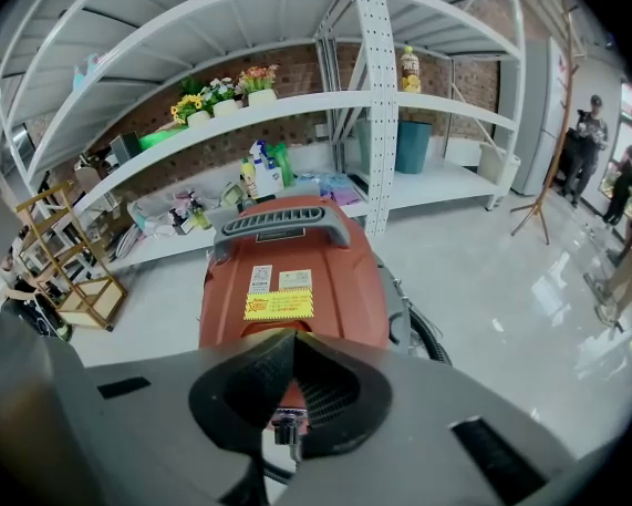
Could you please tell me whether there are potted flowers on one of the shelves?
Yes, there are.
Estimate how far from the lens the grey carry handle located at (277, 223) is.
Its depth is about 15 cm.
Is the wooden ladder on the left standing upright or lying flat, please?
Standing upright
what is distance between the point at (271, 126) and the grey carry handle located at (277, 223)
Roughly 113 cm.
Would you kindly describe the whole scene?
A red machine with a grey handle and several labels sits in front of the gripper, on a shiny pale floor. Behind it are white metal shelves holding flowers, bottles and containers against a brick wall. A wooden ladder stands on the left, and people are visible on the right.
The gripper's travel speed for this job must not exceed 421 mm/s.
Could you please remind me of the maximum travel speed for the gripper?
The maximum travel speed is 421 mm/s.
